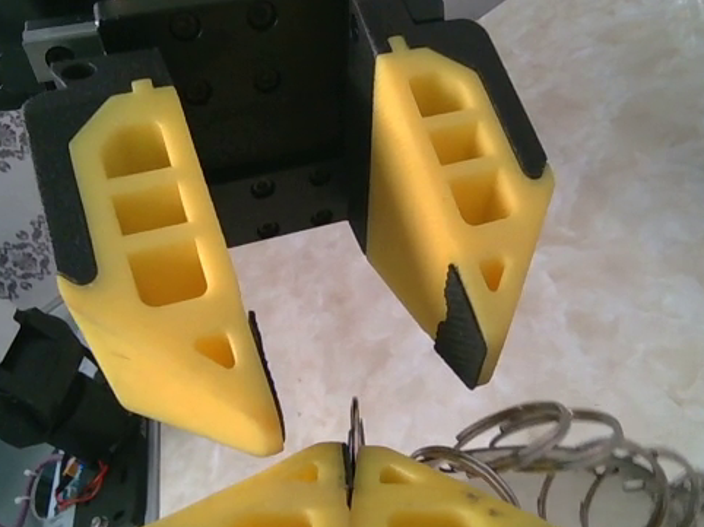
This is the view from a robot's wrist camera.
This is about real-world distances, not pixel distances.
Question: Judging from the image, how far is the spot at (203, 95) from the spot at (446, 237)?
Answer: The distance is about 3in.

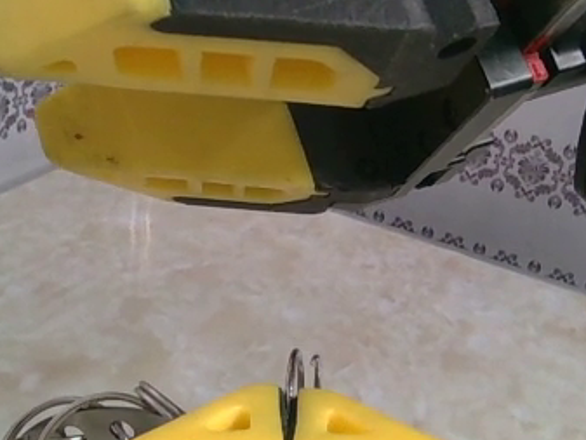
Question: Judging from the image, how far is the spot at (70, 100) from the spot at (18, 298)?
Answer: The distance is about 16in.

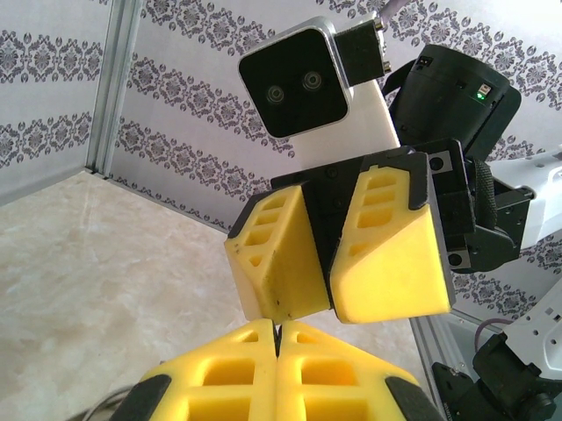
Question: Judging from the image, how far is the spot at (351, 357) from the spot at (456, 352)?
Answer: The distance is about 27in.

